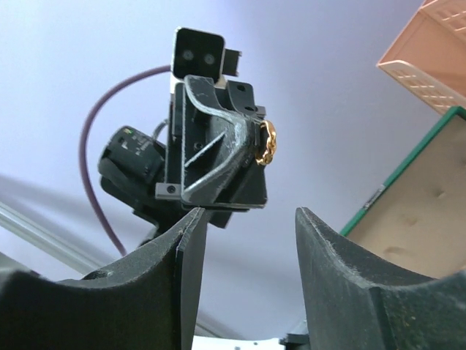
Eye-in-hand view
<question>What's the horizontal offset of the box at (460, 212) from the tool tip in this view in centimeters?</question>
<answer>right by 20.9 cm</answer>
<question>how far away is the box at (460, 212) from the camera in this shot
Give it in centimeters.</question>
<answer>31.6 cm</answer>
